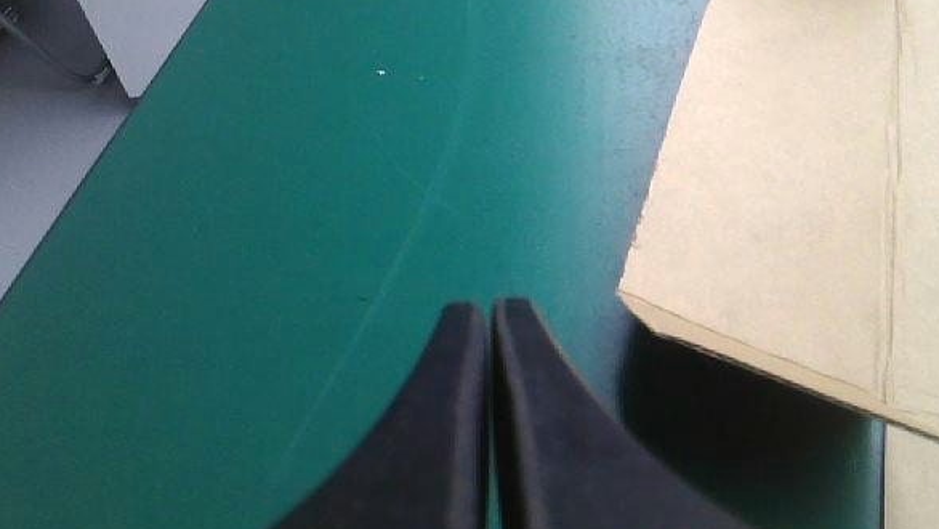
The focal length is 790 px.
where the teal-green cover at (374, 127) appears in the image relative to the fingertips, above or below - Above
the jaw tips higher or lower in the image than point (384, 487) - Higher
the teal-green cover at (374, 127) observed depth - 17 in
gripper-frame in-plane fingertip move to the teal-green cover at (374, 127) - Left 2 in, down 3 in
